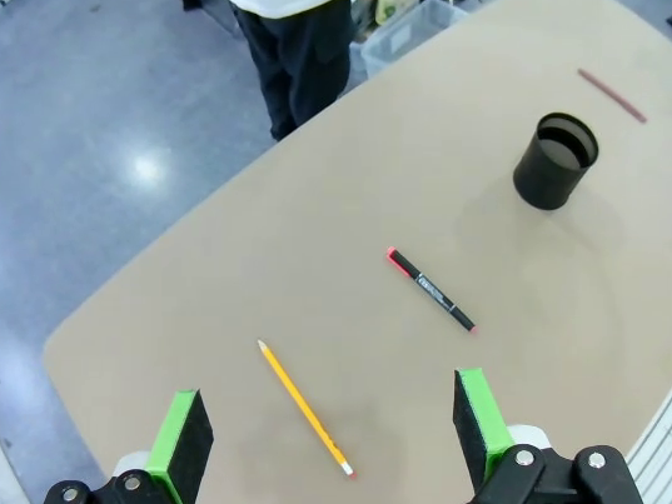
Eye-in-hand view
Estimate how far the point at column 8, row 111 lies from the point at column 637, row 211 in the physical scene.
approximately 2.780 m
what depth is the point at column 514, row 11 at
approximately 0.701 m
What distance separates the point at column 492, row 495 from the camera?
approximately 0.082 m
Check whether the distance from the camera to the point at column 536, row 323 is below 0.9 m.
yes
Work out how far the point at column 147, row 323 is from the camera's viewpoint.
approximately 0.521 m
